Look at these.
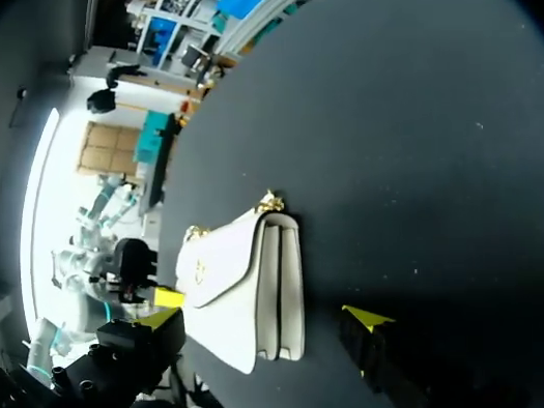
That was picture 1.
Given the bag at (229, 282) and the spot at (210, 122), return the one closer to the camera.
the bag at (229, 282)

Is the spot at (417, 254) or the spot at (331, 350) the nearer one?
the spot at (417, 254)

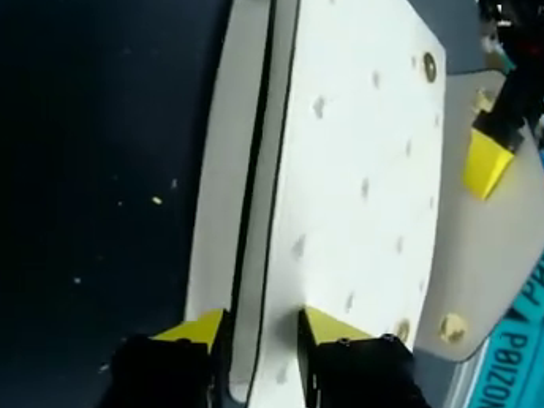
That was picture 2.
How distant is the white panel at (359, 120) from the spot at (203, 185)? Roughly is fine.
3 inches

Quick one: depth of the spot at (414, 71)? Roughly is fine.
6 inches

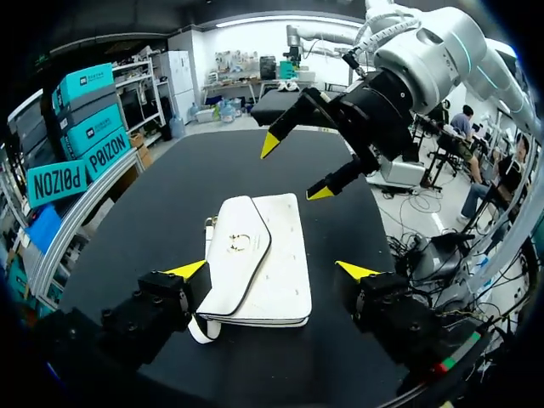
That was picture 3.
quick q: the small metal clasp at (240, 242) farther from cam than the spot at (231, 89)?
no

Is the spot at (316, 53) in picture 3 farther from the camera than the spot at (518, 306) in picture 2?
yes

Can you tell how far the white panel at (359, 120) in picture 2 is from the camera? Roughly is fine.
5 inches

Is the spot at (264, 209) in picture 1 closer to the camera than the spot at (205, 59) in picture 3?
yes

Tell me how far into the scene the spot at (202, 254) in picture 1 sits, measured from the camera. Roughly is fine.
9 inches

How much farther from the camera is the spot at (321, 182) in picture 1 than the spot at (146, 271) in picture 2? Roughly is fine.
2 inches

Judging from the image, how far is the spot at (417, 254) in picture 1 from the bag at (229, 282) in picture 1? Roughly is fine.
6 inches

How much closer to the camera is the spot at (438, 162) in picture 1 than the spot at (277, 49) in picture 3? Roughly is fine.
132 inches

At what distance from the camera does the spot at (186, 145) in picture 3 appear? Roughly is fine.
26 inches

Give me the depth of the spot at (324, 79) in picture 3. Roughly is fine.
140 inches

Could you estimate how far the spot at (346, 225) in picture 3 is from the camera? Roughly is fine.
12 inches

